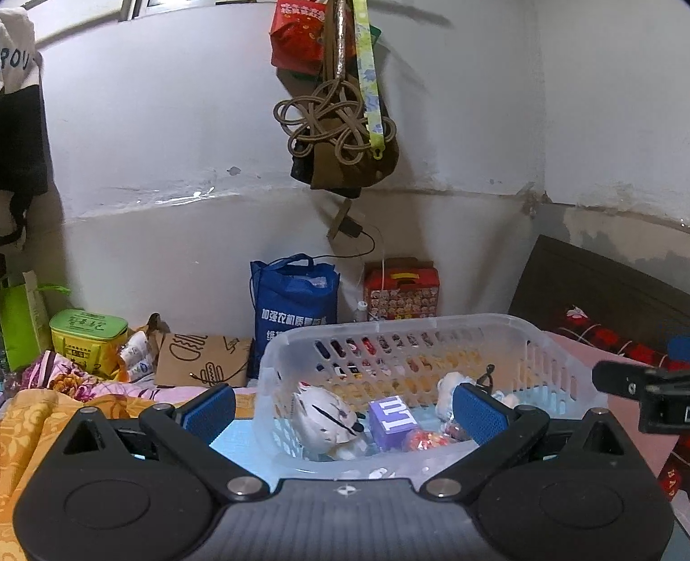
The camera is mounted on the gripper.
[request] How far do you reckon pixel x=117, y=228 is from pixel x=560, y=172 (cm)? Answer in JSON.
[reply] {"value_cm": 154.9}
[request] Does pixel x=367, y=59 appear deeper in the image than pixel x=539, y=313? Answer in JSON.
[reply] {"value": false}
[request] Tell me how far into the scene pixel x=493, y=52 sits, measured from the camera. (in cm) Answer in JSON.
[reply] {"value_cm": 94.8}
